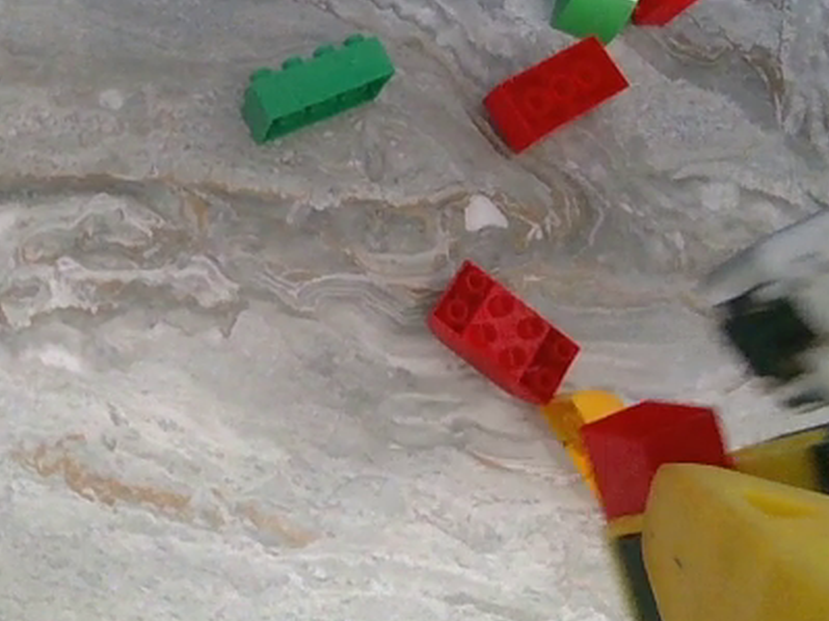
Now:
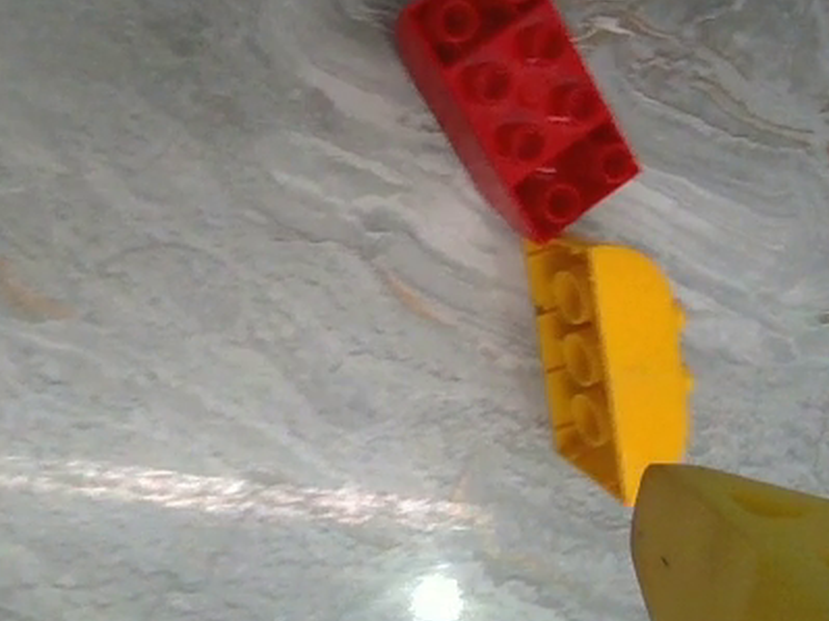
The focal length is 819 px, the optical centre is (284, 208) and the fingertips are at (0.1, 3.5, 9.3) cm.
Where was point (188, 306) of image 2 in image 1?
[377, 509]
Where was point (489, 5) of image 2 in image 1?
[468, 296]
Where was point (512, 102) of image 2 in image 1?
[500, 339]
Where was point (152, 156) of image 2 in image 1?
[331, 433]
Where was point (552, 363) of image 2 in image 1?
[586, 472]
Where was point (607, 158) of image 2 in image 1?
[559, 348]
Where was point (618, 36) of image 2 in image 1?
[538, 282]
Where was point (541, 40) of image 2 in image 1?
[500, 303]
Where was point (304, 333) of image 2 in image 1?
[444, 503]
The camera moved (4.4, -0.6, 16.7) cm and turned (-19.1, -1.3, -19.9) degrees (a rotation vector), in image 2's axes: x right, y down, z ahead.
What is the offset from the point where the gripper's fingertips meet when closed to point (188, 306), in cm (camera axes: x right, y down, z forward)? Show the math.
In image 1: (377, 509)
Lens distortion: small
Corrected for the turn = (377, 509) rotated by (19.1, 1.3, 19.9) degrees = (333, 244)
Shift in x = 333 − 188 = 145 px
Pixels from centre = 333 − 284 = 49 px
Depth = (focal length × move right − pixels from centre × move ahead) / shift = (819 × 4.4 − 49 × 16.7) / 145 = (3603.6 − 818.3) / 145 = 2785.3 / 145 = 19.2 cm
Right of the camera = (x − centre x) × depth / focal length = (188 − 284) × 19.2 / 819 = -2.3 cm
Down from the camera = (y − centre y) × depth / focal length = (306 − 208) × 19.2 / 819 = 2.3 cm
Offset = (right, down, depth) − fingertips = (-2.3, 2.3, 19.2) − (0.1, 3.5, 9.3) = (-2.4, -1.2, 9.9) cm
Between the fingers? no
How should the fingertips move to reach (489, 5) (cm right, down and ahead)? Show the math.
In image 1: (468, 296)
Lens distortion: small
Corrected for the turn = (468, 296) rotated by (19.1, 1.3, 19.9) degrees = (495, 87)
Shift in y = 87 − 5 = 82 px
Pixels from centre = 87 − 208 = -121 px
Depth = (focal length × move down − pixels from centre × move ahead) / shift = (819 × (-0.6) − (-121) × 16.7) / 82 = (-491.4 − (-2020.7)) / 82 = 1529.3 / 82 = 18.6 cm
Right of the camera = (x − centre x) × depth / focal length = (489 − 284) × 18.6 / 819 = 4.7 cm
Down from the camera = (y − centre y) × depth / focal length = (5 − 208) × 18.6 / 819 = -4.6 cm
Offset = (right, down, depth) − fingertips = (4.7, -4.6, 18.6) − (0.1, 3.5, 9.3) = (4.6, -8.1, 9.3) cm
Between the fingers? no
